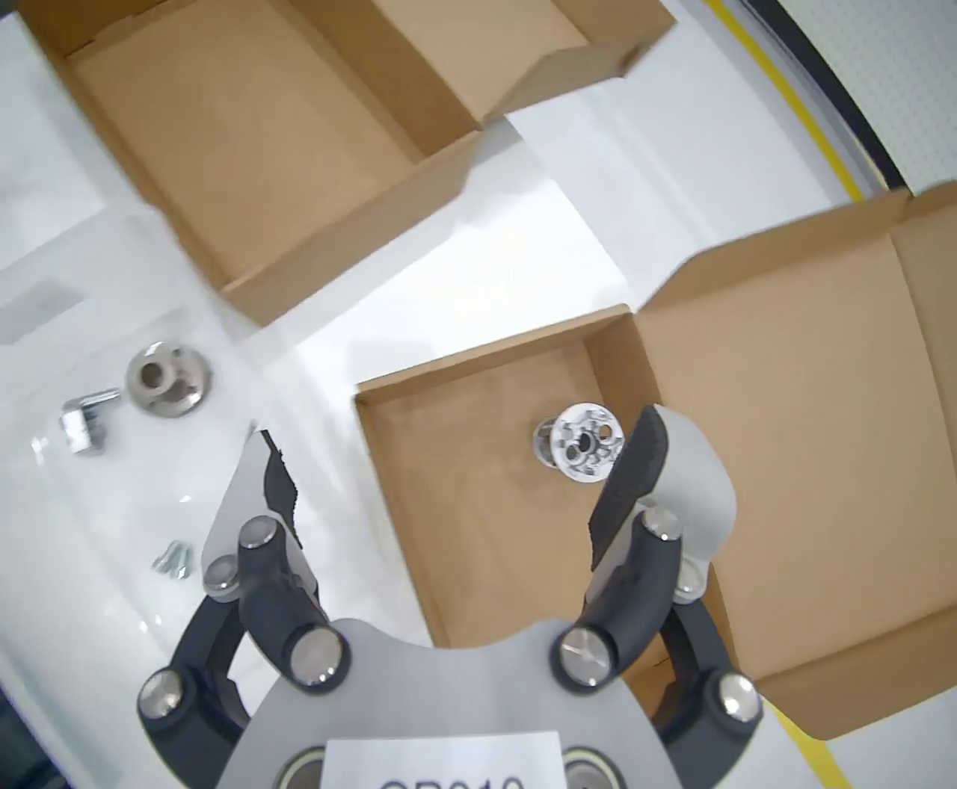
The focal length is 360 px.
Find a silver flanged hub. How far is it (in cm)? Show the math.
Position in the image: (579, 444)
Edges: (561, 471), (598, 404)
Size in the image = sqrt((598 - 561)^2 + (471 - 404)^2) = 77 px
Physical size: about 5.7 cm
Distance = focal length * physical size / size in the image = 360 * 5.7 / 77 = 26.6 cm
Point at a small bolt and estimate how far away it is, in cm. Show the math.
Position in the image: (172, 562)
Edges: (166, 575), (191, 546)
Size in the image = sqrt((191 - 166)^2 + (575 - 546)^2) = 38 px
Physical size: about 2.7 cm
Distance = focal length * physical size / size in the image = 360 * 2.7 / 38 = 25.6 cm
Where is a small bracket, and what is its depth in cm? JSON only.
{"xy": [84, 420], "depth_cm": 24.3}
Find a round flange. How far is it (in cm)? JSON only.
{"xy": [164, 376], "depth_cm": 25.7}
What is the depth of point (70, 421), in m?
0.24
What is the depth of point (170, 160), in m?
0.28
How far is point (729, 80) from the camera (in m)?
1.06
